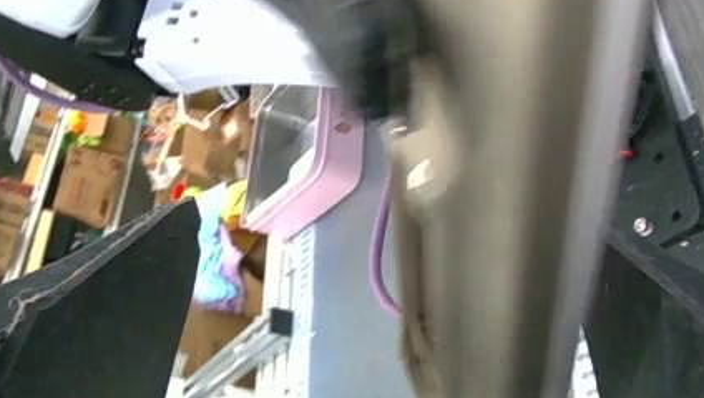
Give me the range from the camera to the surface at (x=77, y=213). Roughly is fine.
roughly 362 cm
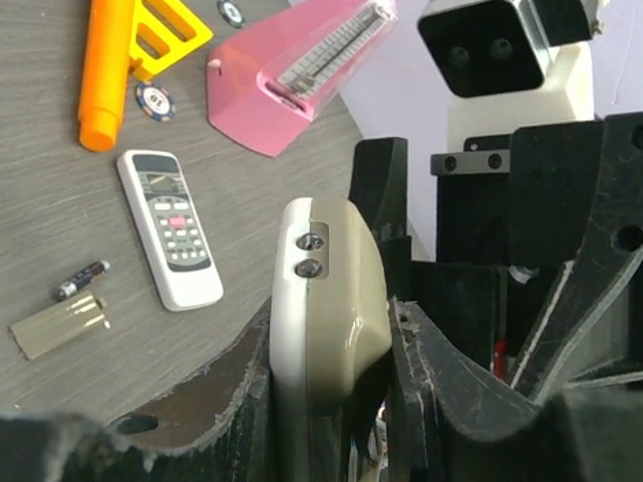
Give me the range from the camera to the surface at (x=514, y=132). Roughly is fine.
roughly 21 cm
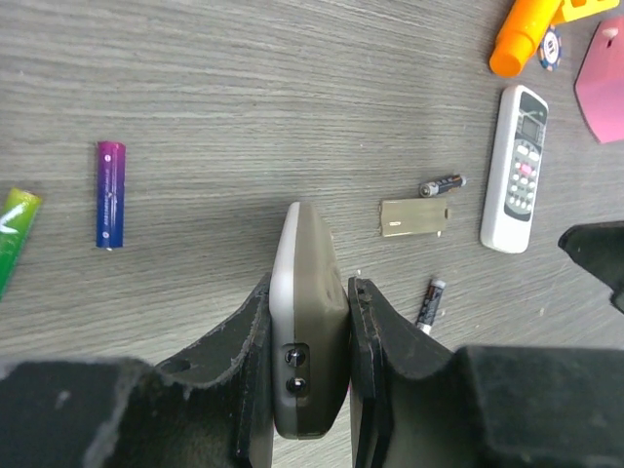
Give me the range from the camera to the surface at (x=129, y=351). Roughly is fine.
roughly 19 cm
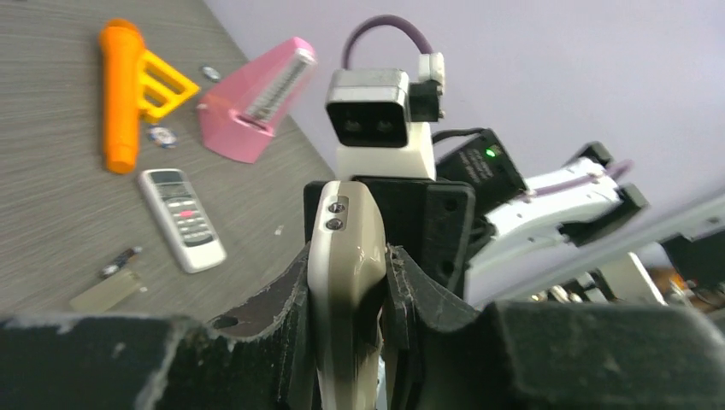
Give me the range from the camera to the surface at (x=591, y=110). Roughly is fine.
roughly 69 cm
